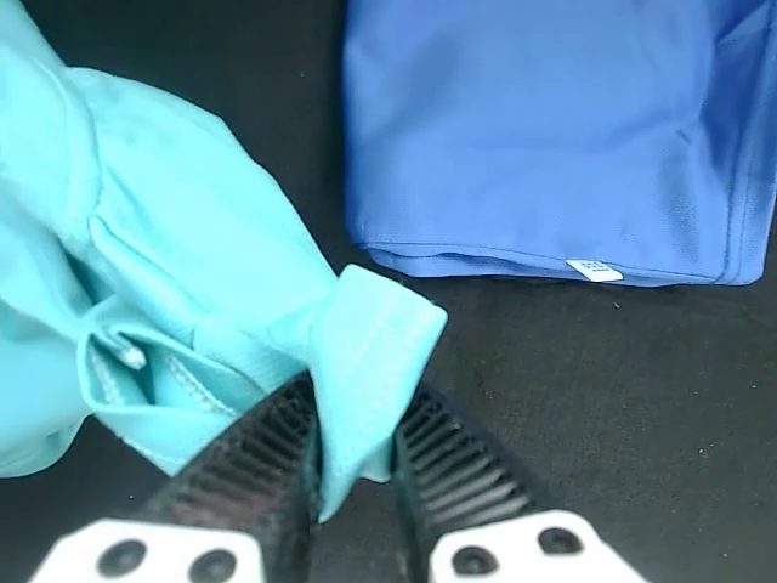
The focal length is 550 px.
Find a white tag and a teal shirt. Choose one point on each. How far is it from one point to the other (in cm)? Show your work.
White tag: at (597, 272), depth ≈ 23.3 cm
Teal shirt: at (112, 193), depth ≈ 12.4 cm
Offset in the image plane ≈ 15.2 cm
Depth offset = 23.3 − 12.4 = 10.9 cm
Distance = √(offset in the image plane² + depth offset²) = √(15.2² + 10.9²) = 18.7 cm
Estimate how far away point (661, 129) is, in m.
0.233
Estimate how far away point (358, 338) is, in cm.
11.5
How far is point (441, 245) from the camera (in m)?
0.221
